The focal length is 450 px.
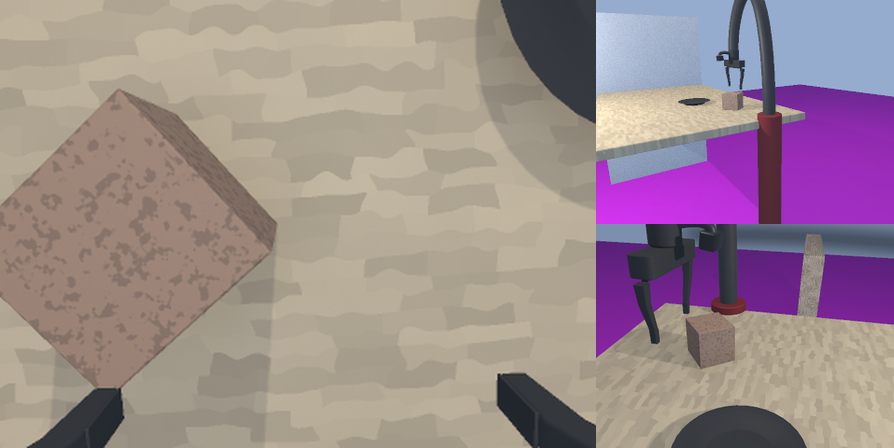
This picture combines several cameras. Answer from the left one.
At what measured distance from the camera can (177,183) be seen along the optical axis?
13.4cm

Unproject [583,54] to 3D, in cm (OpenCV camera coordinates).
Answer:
(11.7, -6.9, 18.8)

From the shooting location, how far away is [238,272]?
0.137 m

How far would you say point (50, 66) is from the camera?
0.639 ft

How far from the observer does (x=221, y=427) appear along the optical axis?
0.715 feet

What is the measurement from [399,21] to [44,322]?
17.8 cm

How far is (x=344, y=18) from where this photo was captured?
19.5 cm

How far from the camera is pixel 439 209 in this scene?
20.6cm

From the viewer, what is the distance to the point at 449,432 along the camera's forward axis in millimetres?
220

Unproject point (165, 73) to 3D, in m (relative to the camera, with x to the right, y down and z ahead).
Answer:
(-0.058, -0.065, 0.196)

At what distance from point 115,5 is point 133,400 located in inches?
7.06

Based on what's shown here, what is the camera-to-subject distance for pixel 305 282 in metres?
0.209

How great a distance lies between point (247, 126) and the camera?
0.655 feet

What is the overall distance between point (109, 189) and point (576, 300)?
20.7 cm

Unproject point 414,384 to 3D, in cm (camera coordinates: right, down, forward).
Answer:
(5.6, 7.7, 21.7)

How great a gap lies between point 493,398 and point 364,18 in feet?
0.610
